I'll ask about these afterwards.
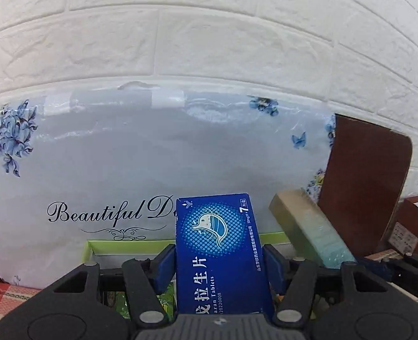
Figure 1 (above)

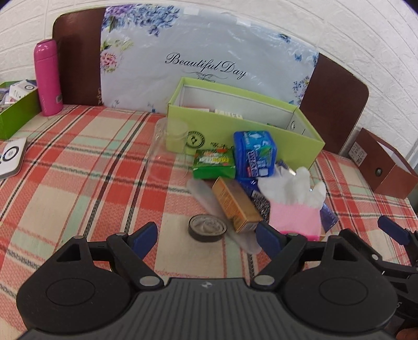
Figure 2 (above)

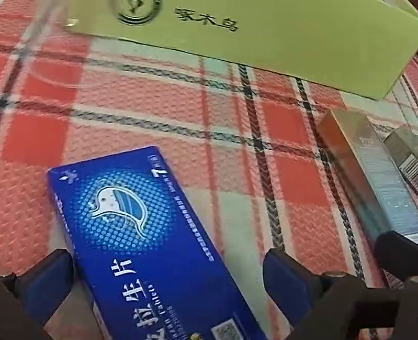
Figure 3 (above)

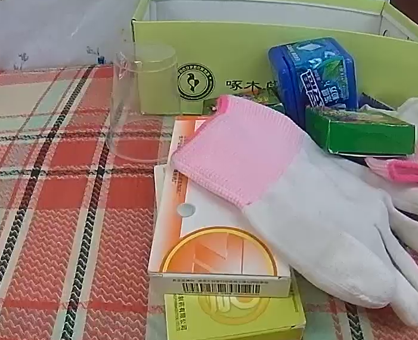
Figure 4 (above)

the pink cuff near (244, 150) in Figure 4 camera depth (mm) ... 232
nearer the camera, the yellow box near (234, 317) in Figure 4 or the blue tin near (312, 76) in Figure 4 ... yellow box
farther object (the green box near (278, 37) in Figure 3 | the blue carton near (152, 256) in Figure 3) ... green box
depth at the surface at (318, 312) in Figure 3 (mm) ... 82
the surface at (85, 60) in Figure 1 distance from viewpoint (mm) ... 187
